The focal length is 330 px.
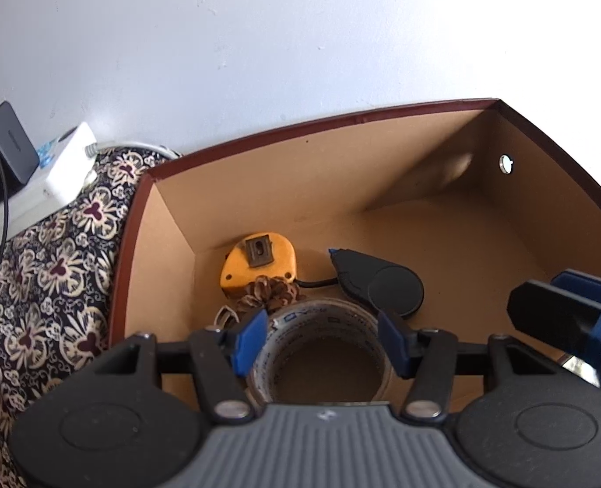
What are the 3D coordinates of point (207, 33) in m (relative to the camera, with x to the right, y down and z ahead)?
(-0.075, -0.159, 0.203)

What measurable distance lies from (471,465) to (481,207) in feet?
1.008

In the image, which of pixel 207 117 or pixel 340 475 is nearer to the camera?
pixel 340 475

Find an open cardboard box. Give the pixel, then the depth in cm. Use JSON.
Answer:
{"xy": [319, 124], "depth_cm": 23.9}

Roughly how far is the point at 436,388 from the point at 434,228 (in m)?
0.248

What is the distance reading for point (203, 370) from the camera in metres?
0.076

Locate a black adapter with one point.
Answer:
(2, 150)

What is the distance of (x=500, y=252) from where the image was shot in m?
0.258

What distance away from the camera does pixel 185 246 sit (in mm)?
290

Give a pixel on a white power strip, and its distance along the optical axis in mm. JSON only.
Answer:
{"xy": [57, 168], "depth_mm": 188}

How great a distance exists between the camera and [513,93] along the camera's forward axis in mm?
238

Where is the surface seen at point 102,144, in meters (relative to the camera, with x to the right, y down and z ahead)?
(-0.166, -0.080, 0.224)

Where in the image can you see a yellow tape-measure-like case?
(258, 268)

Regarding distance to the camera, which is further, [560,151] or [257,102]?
[257,102]

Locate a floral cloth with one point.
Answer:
(48, 273)

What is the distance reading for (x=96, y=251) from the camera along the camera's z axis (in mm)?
175

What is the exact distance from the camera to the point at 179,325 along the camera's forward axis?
235mm

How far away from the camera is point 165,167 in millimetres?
235

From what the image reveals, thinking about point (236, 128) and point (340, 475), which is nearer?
point (340, 475)

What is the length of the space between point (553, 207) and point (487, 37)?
15.5cm

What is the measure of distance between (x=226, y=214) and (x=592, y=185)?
0.973 ft

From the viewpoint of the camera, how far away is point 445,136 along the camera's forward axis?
264mm

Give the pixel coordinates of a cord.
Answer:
(318, 283)
